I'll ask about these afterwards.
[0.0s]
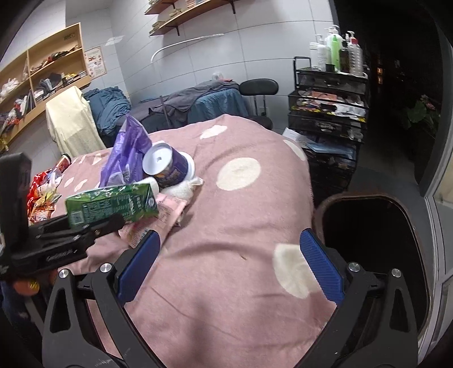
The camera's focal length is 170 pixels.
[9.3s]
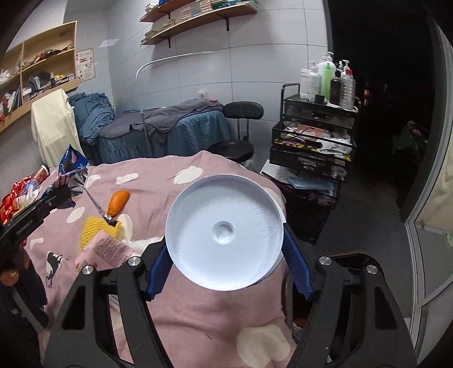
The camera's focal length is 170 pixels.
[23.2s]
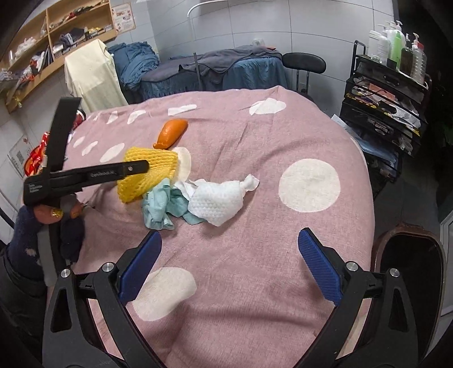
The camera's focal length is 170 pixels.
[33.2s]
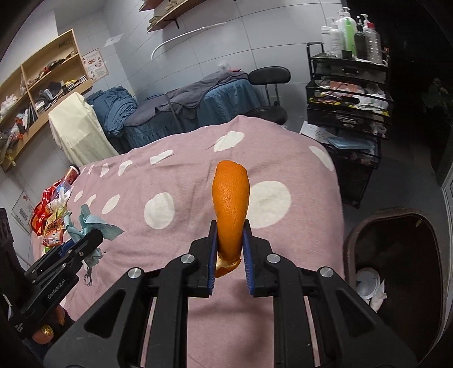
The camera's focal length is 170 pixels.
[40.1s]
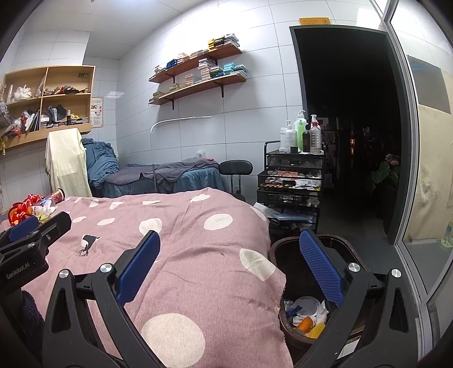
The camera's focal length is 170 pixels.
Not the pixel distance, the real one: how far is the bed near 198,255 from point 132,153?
275.8 centimetres
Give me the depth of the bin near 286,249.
40.6 centimetres
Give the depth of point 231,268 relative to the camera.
23.7 centimetres
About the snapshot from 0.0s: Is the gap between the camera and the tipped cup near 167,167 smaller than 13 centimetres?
no
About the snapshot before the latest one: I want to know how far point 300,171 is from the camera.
24.2 centimetres
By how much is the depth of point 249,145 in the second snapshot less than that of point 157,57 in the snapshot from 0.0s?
39.6 centimetres
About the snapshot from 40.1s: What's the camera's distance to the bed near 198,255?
27.5 centimetres
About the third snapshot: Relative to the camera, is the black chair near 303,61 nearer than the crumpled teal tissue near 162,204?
no
